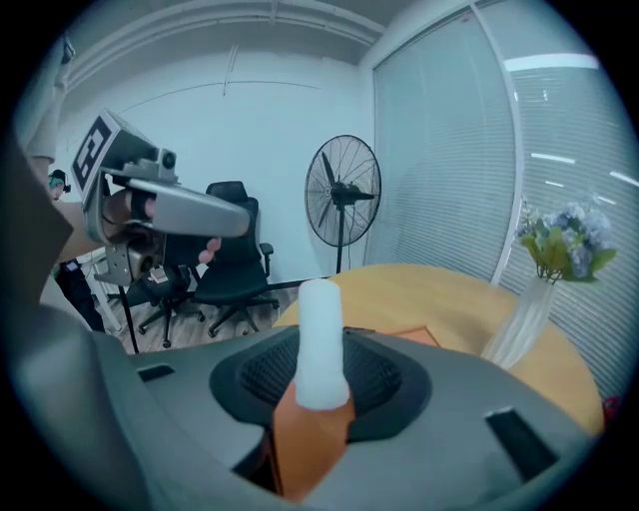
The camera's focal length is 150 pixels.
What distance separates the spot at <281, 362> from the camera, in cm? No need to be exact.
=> It's 8 centimetres away.
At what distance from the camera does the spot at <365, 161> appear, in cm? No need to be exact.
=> It's 78 centimetres away.
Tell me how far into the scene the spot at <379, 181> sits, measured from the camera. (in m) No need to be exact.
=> It's 0.70 metres away.
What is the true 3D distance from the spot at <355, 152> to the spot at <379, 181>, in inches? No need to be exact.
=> About 11 inches, straight-line.
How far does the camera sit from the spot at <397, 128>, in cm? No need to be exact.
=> Maybe 87 centimetres.
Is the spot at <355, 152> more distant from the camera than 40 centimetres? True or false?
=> True.
